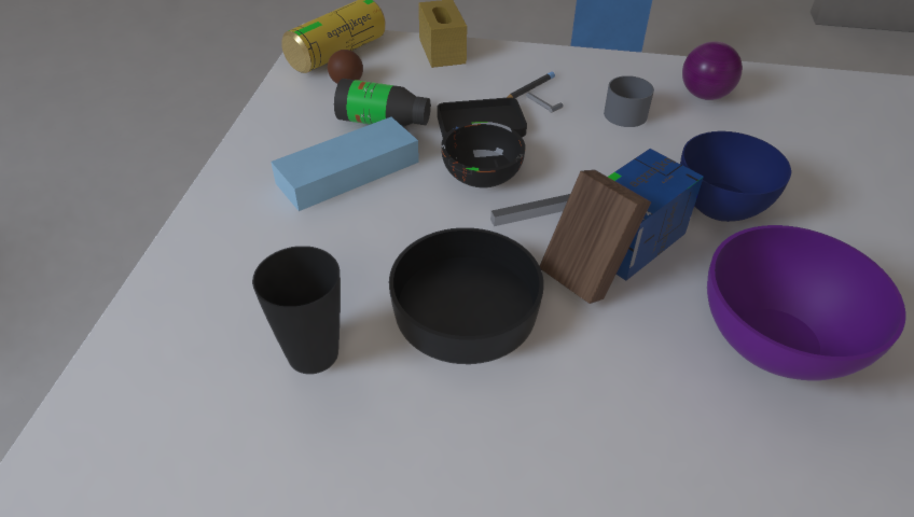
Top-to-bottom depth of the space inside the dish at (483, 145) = 2.7 cm
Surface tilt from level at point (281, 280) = 84 degrees
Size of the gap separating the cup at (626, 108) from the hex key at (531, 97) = 4.7 cm
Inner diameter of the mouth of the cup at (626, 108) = 4.7 cm
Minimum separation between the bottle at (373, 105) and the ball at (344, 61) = 2.9 cm
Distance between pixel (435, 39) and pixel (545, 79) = 14.3 cm
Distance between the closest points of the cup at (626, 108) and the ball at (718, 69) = 5.3 cm
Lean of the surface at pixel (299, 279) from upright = 6 degrees
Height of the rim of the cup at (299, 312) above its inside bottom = 8.5 cm
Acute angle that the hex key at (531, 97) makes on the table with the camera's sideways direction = 51 degrees
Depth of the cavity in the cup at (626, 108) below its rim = 3.3 cm
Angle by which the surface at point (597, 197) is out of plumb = 25 degrees
